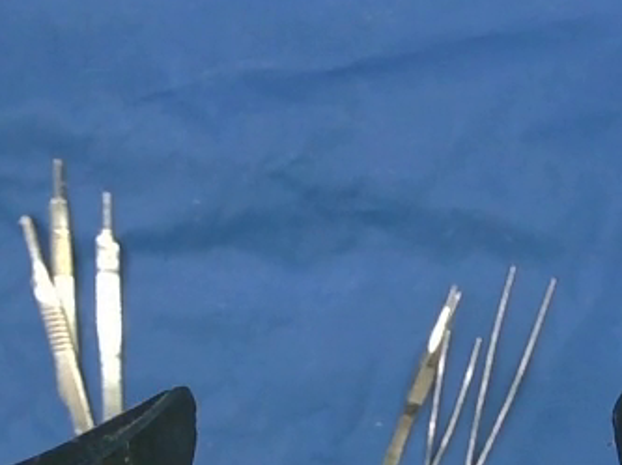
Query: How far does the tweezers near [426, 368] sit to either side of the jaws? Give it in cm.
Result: Right 0.9 cm
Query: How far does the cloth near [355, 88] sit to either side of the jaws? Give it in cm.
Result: Left 2.4 cm
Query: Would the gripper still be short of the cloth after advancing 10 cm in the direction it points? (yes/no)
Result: Yes
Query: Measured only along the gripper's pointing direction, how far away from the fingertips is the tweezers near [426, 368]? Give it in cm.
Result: 13.1 cm
